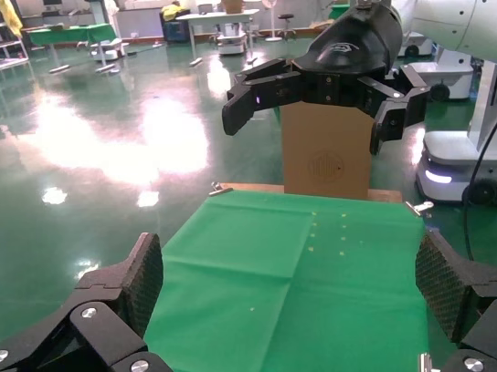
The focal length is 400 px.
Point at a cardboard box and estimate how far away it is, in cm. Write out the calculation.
Location: (325, 131)
Edge pixels: (282, 147), (369, 153)
Size in pixels = sqrt((369 - 282)^2 + (153 - 147)^2) = 87 px
Actual size: about 41.4 cm
Distance = focal length * actual size / size in pixels = 400 * 41.4 / 87 = 190.3 cm
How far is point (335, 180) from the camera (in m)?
1.983
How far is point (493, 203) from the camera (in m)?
2.417
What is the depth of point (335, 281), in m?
0.845
